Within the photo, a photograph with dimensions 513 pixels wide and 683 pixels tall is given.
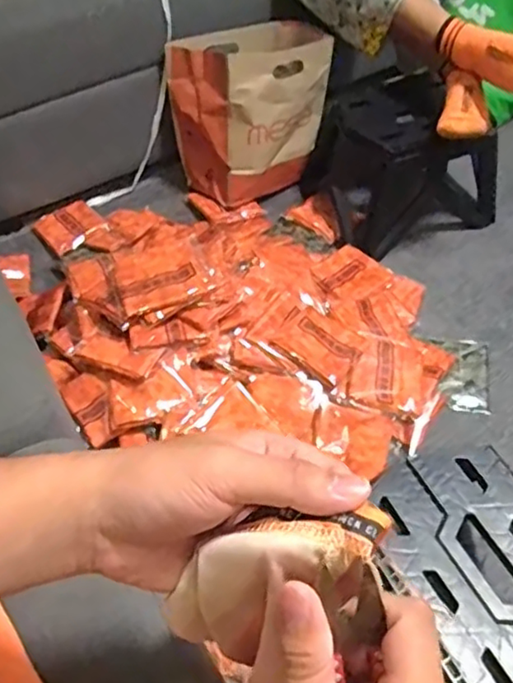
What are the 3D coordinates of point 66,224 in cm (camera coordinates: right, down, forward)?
(-40.1, -24.8, 131.0)

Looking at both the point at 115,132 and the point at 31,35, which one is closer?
the point at 31,35

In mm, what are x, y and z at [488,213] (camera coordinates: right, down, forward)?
(474, -261, 1267)

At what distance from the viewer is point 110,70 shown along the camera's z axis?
116.0cm

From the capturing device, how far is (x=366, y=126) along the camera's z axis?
1179 millimetres

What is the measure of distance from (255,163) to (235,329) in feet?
1.424

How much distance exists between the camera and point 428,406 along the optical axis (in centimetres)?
99.6

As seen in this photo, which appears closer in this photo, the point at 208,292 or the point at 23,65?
the point at 208,292

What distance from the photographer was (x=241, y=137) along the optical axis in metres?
1.186

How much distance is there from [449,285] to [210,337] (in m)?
0.509

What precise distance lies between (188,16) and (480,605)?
108.3 cm

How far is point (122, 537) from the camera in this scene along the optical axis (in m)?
0.268

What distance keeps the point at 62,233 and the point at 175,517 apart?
1.161 meters

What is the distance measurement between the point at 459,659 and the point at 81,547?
0.474 meters

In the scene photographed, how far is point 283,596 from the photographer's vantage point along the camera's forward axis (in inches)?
9.69

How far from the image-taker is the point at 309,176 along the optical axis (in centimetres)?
128.9

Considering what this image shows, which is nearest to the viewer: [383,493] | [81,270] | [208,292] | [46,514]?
[46,514]

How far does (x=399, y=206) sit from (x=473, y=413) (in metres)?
0.409

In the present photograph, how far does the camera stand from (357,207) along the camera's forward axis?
122.7 centimetres

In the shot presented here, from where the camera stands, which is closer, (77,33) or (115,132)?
(77,33)

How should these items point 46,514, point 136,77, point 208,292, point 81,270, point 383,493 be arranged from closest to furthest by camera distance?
point 46,514, point 383,493, point 208,292, point 81,270, point 136,77

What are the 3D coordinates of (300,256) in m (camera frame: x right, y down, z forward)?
(0.080, -0.156, 1.137)

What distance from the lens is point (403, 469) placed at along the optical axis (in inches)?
28.00
